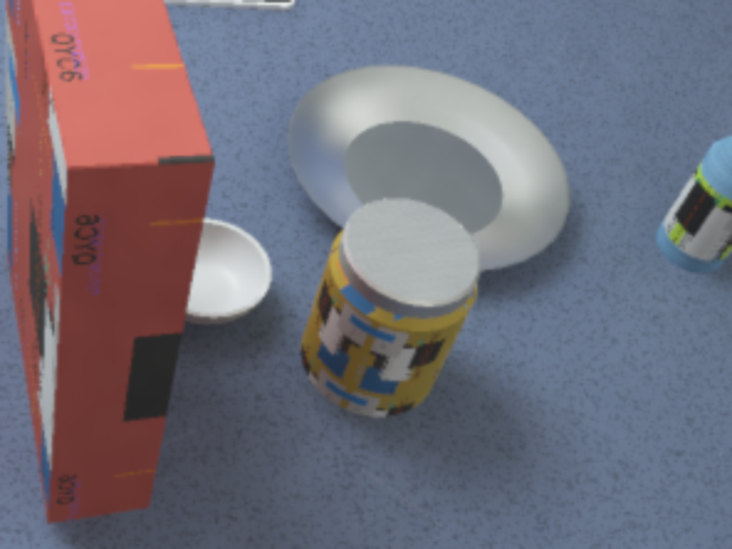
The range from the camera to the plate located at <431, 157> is 34 inches.
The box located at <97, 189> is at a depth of 16 inches.
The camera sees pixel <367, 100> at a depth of 34 inches.
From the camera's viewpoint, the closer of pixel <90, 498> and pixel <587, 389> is pixel <90, 498>.
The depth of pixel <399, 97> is 35 inches.
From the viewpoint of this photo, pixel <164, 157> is 16 inches away.
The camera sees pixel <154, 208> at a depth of 17 inches.
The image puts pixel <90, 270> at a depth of 17 inches.
